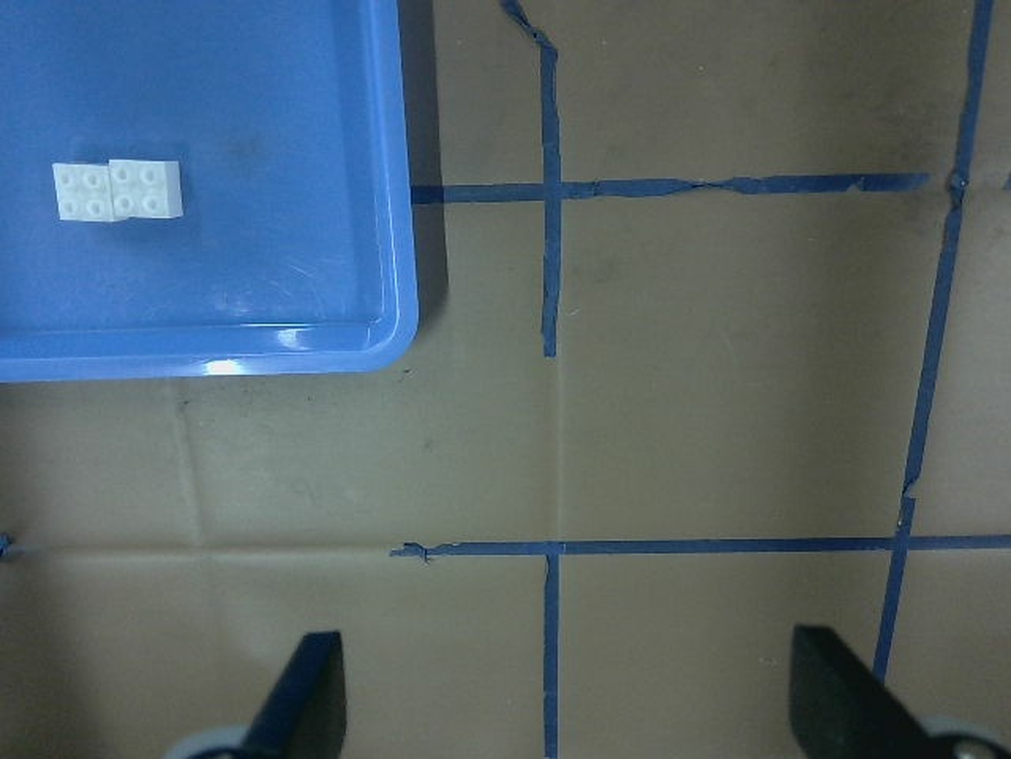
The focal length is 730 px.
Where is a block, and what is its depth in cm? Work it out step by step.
Location: (146, 185)
Edges: (146, 162), (146, 217)
Apparent span = 217 − 162 = 55 px
Actual span ≈ 3.1 cm
Distance = focal length × actual span / apparent span = 730 × 3.1 / 55 = 41.1 cm
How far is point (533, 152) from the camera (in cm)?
42.7
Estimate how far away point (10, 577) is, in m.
0.521
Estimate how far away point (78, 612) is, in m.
0.530
